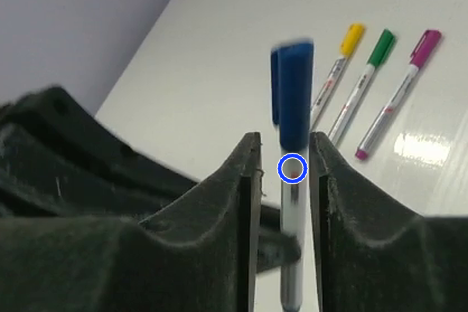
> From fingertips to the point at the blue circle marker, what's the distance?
1.6 centimetres
